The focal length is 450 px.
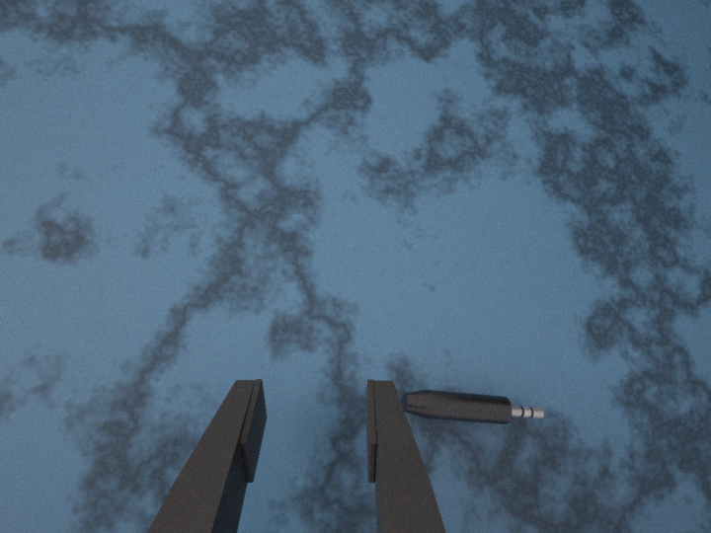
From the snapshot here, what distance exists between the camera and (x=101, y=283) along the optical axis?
142 mm

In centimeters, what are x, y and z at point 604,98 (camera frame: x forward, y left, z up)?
(20.3, -11.3, 7.6)

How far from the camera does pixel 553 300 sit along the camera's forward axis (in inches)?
6.79

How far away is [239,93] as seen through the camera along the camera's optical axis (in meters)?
0.168

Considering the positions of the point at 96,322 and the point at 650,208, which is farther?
the point at 650,208

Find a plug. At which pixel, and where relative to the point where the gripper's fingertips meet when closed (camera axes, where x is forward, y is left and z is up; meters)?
(465, 407), offset (0.019, -0.047, -0.009)

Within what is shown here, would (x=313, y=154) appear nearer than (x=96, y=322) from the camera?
No

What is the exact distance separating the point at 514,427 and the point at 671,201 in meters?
0.125

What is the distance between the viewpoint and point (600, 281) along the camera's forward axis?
7.04 inches

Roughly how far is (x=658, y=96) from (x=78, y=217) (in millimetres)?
249

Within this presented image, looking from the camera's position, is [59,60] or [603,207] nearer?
[59,60]

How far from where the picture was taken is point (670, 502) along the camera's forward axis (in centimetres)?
16.2

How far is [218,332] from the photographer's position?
0.477 feet

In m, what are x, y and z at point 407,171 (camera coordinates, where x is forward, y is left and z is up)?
(0.174, -0.020, 0.037)

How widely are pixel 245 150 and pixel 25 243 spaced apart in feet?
0.249

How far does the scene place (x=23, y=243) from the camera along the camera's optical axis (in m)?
0.141

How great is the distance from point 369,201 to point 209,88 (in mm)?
73

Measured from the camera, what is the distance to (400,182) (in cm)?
17.2
